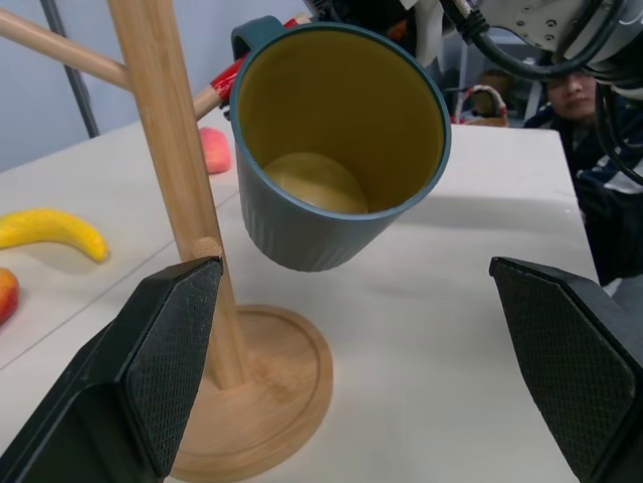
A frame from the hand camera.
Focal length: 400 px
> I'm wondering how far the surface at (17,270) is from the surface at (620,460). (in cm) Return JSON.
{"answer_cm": 46.0}
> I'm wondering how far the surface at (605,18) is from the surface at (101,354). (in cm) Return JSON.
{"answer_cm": 29.9}
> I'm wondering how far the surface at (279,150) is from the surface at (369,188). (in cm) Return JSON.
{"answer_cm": 5.1}
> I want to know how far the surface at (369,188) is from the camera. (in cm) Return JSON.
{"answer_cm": 21.4}
